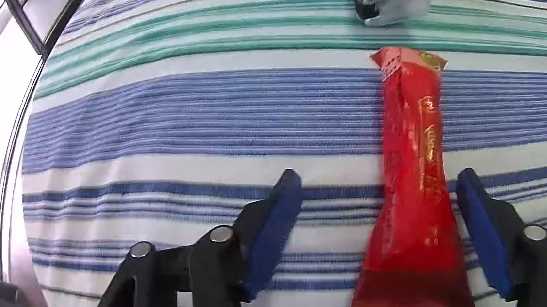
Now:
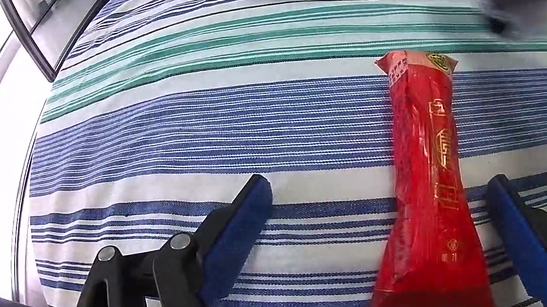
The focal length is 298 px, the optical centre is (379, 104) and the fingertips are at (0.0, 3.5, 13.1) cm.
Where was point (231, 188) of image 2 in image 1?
[226, 169]
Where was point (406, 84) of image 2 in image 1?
[398, 80]
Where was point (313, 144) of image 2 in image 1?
[307, 130]
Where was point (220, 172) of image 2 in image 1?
[217, 153]
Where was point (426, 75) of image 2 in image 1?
[418, 73]
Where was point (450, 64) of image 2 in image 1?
[441, 63]
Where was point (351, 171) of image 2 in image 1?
[342, 158]
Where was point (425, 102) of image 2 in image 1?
[416, 98]
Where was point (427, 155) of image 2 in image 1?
[415, 148]
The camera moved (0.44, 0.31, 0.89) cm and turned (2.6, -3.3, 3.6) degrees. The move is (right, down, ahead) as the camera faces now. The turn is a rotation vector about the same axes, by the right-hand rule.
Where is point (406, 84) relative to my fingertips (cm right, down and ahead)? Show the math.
Same point in image 1: (398, 80)
Lens distortion: small
Corrected for the turn = (398, 80) rotated by (-2.6, 3.3, -3.6) degrees = (414, 92)
Disparity in x = 414 − 406 = 8 px, too small to triangulate
Depth by eye ≈ 12.0 cm
Right of the camera = (x − centre x) × depth / focal length = (406 − 379) × 12.0 / 298 = 1.1 cm
Down from the camera = (y − centre y) × depth / focal length = (84 − 104) × 12.0 / 298 = -0.8 cm
From the fingertips = (right, down, depth) − fingertips = (1.1, -0.8, 12.0) − (0.0, 3.5, 13.1) = (1.1, -4.3, -1.1) cm
Would the fingertips close on that exact spot? no
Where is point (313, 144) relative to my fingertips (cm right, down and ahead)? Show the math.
Same point in image 1: (307, 130)
Lens distortion: small
Corrected for the turn = (307, 130) rotated by (-2.6, 3.3, -3.6) degrees = (327, 147)
Disparity in x = 327 − 313 = 14 px
Pixels from centre = 327 − 379 = -52 px
Depth = (focal length × move right − pixels from centre × move ahead) / disparity = (298 × 0.44 − (-52) × 0.89) / 14 = (131.12 − (-46.28)) / 14 = 177.4 / 14 = 12.7 cm
Right of the camera = (x − centre x) × depth / focal length = (313 − 379) × 12.7 / 298 = -2.8 cm
Down from the camera = (y − centre y) × depth / focal length = (144 − 104) × 12.7 / 298 = 1.7 cm
From the fingertips = (right, down, depth) − fingertips = (-2.8, 1.7, 12.7) − (0.0, 3.5, 13.1) = (-2.8, -1.8, -0.4) cm
Would the fingertips close on that exact spot? maybe
